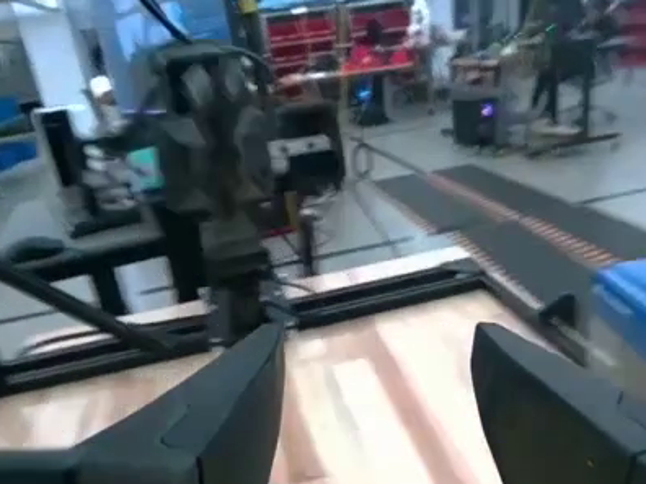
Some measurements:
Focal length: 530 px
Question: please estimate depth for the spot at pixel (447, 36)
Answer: 5.24 m

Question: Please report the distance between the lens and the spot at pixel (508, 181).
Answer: 4.03 m

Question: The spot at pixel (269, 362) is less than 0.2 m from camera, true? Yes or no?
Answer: yes

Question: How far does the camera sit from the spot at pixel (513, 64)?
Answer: 4.83 m

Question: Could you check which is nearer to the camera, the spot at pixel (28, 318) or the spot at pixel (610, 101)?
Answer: the spot at pixel (28, 318)

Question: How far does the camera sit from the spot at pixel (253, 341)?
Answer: 0.10 m

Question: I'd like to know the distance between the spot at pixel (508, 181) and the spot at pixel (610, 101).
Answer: 1.98 m

